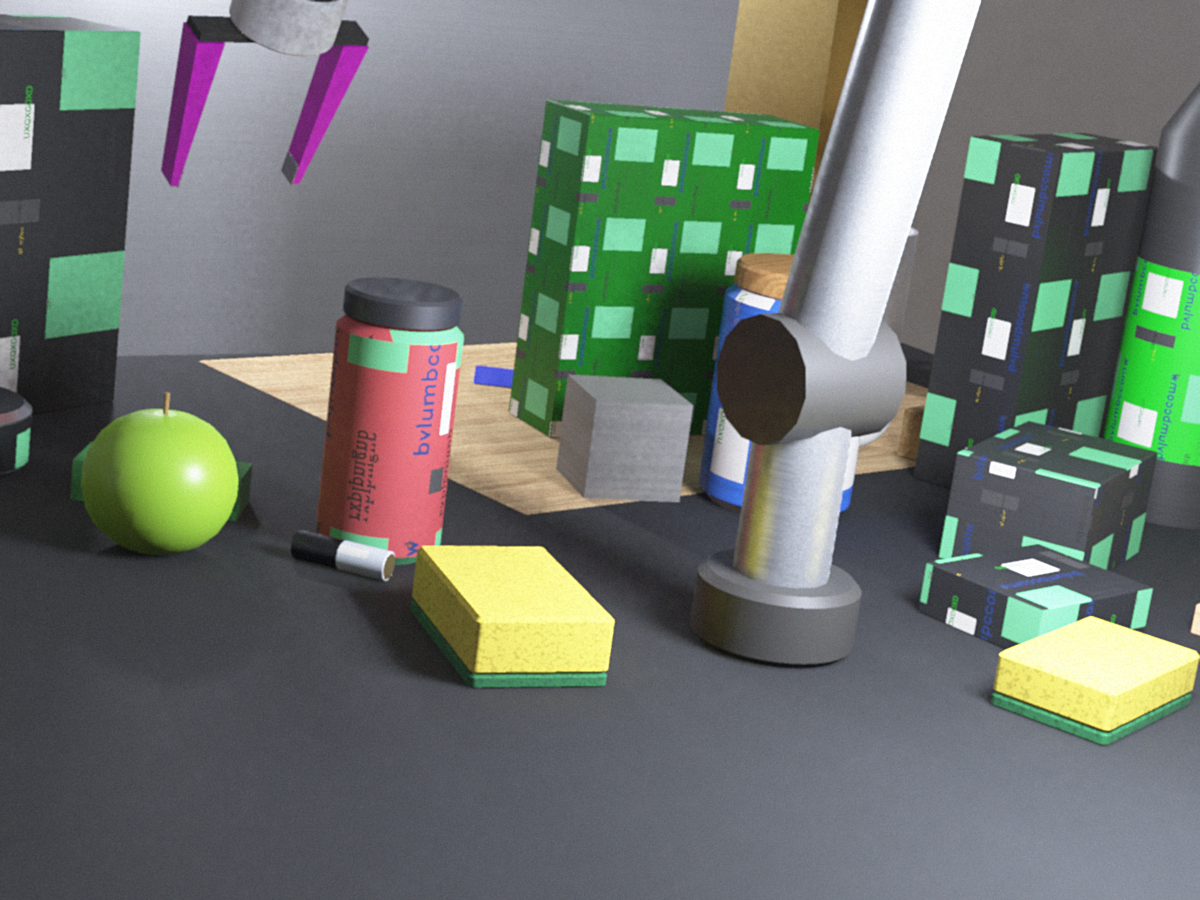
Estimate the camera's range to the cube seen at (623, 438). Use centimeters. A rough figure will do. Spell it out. One hundred twenty-five centimetres
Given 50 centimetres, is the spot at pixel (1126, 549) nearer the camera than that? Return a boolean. False
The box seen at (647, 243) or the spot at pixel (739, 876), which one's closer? The spot at pixel (739, 876)
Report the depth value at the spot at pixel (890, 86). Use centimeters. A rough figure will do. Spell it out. Ninety-five centimetres
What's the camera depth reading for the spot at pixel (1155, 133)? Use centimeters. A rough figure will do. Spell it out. Three hundred eighty-one centimetres
